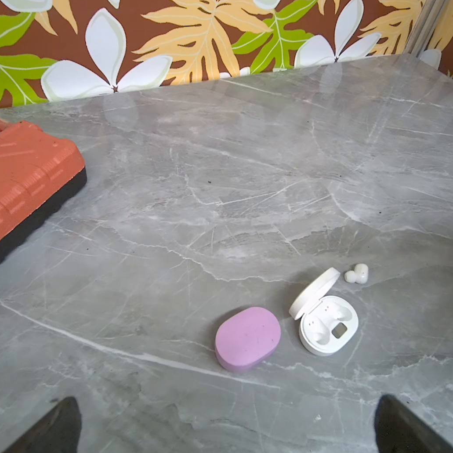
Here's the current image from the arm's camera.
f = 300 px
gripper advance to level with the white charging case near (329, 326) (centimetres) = 14.6
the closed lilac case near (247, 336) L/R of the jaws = right
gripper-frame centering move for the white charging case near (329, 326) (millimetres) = 96 right / 92 down
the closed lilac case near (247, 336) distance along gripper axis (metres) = 0.129
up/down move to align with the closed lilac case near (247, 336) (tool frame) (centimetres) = 8.7 down
